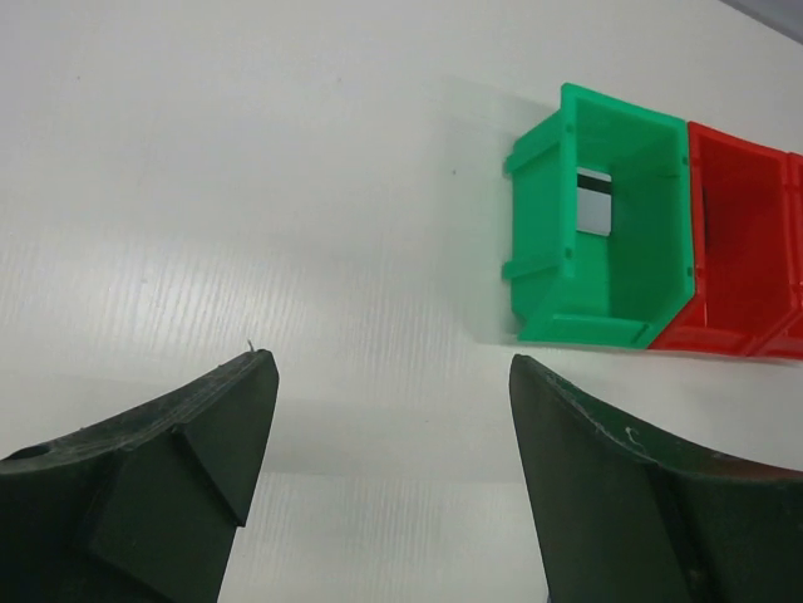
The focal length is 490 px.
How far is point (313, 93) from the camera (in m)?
0.356
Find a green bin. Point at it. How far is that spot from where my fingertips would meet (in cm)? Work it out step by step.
Where the fingertips would meet: at (391, 359), depth ≈ 15.0 cm
Green bin: at (584, 288), depth ≈ 41.8 cm
Forward = object depth - fingertip depth = 41.8 - 15.0 = 26.8 cm
Right of the fingertips ≈ 15.6 cm
Down from the fingertips ≈ -3.2 cm
Straight-line distance = √(forward² + right² + down²) = √(26.8² + 15.6² + (-3.2)²) = 31.2 cm
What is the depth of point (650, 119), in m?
0.371
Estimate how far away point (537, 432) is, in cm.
11.6
